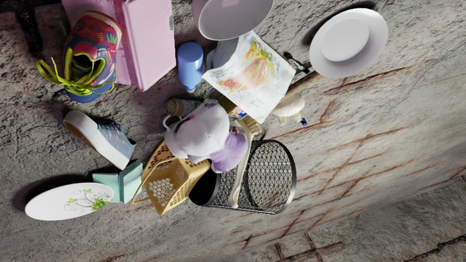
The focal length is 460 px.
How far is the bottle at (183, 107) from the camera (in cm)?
102.7
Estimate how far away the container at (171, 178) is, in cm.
117.9
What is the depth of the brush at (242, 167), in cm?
111.8
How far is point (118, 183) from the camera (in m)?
1.228
